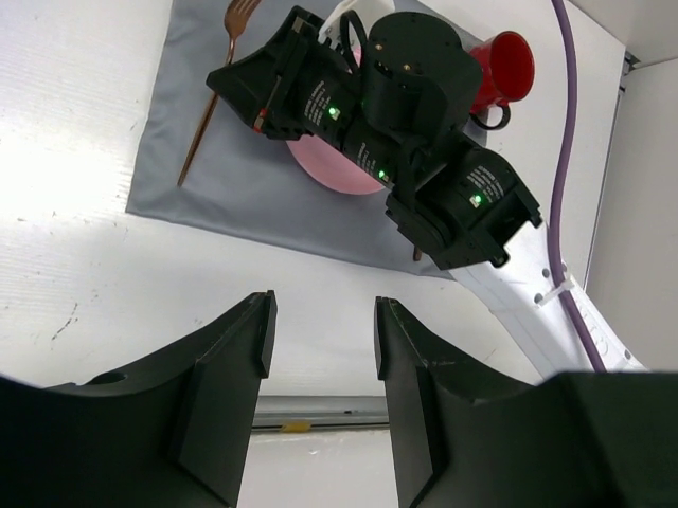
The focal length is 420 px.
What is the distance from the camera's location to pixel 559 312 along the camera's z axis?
0.965 feet

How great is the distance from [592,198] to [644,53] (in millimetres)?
312

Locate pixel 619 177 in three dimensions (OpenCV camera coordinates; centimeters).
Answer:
(57.7, -16.6, 84.7)

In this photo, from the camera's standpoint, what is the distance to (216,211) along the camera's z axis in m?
0.444

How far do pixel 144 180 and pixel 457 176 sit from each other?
29.6 cm

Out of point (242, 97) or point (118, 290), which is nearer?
point (242, 97)

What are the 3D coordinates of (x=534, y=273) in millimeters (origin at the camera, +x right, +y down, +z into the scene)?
(137, 11, 291)

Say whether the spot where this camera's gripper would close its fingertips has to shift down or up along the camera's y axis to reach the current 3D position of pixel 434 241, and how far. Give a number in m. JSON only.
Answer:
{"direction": "up", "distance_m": 0.028}

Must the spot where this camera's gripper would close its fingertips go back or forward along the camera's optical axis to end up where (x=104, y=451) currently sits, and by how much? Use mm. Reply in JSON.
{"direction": "back", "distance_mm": 95}

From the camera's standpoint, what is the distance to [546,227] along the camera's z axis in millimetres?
300

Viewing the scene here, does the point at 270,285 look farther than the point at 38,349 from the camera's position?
Yes

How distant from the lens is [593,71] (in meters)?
0.761

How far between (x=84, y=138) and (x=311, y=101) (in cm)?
23.3

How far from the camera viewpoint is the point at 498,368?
70.6 centimetres

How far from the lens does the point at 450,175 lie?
291 mm

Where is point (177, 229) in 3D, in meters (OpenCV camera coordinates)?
(-0.171, -0.031, 0.440)

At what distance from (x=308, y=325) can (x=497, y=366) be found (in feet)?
1.215

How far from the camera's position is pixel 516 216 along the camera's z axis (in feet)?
0.966

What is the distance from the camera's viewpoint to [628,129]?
2.790 feet

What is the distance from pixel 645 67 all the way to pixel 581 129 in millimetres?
260

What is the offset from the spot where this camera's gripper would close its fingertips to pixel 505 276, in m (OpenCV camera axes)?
(0.121, -0.004, 0.135)

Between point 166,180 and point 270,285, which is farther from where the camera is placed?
point 270,285

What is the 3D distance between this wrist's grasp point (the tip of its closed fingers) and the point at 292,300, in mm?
368

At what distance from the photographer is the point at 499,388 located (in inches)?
2.70

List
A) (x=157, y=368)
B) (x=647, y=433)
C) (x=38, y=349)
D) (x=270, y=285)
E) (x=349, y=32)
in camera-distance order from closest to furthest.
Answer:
(x=647, y=433) → (x=157, y=368) → (x=349, y=32) → (x=38, y=349) → (x=270, y=285)

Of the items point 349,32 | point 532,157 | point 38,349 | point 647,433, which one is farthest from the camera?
point 532,157

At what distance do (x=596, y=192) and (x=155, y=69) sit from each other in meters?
0.787
